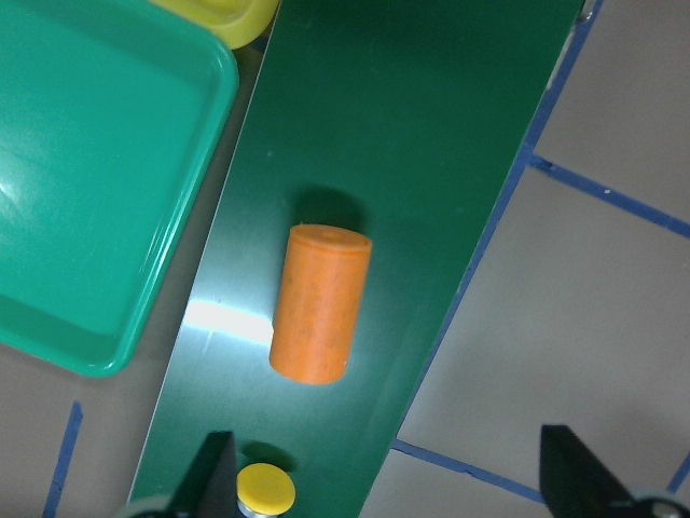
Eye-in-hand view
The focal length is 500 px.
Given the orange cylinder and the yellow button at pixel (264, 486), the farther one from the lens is the yellow button.
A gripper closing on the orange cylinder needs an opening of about 44 mm.
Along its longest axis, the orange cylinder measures 88 mm.
